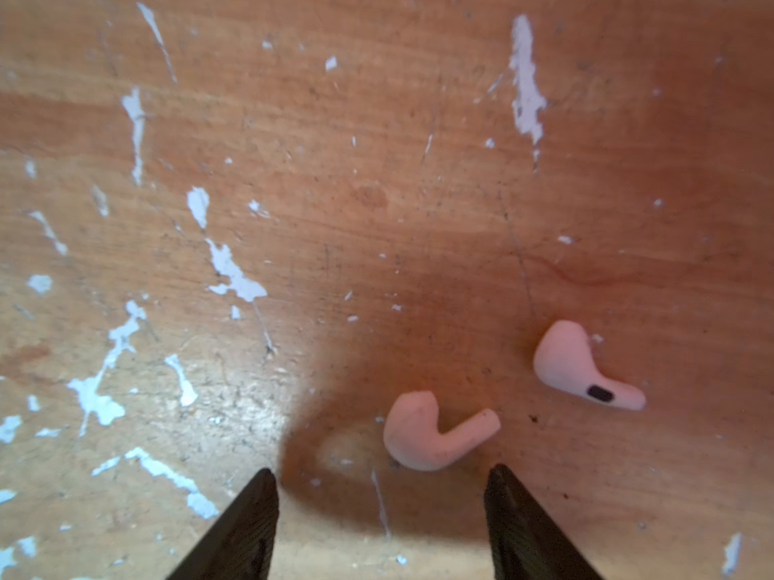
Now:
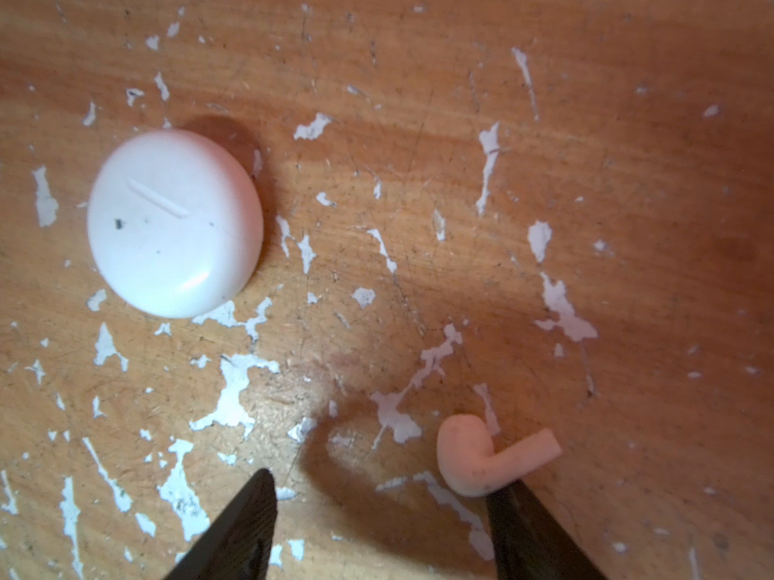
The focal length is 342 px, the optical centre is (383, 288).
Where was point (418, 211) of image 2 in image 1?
[77, 188]
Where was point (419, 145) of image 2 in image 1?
[63, 116]
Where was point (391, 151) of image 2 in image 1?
[35, 124]
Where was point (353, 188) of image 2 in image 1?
[4, 169]
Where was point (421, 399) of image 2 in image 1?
[118, 379]
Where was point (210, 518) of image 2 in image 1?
out of view
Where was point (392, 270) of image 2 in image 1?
[64, 253]
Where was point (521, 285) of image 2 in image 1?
[190, 253]
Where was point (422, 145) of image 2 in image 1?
[66, 115]
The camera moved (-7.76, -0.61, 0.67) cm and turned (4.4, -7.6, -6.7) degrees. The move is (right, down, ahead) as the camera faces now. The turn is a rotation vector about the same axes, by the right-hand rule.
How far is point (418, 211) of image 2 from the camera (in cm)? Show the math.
In image 1: (77, 188)
Lens distortion: small
Without the rotation = (77, 188) rotated by (-4.4, 7.6, 6.7) degrees = (166, 196)
Shift in x = 166 - 418 = -252 px
Pixels from centre = 166 - 383 = -217 px
Depth = (focal length * move right - pixels from centre * move ahead) / shift = (342 * (-7.76) - (-217) * 0.67) / (-252) = (-2653.92 - (-145.39)) / (-252) = -2508.53 / (-252) = 10.0 cm
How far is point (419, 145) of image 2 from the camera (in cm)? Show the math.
In image 1: (63, 116)
Lens distortion: small, but non-square pixels can throw off triangulation
Depth ~ 9.8 cm
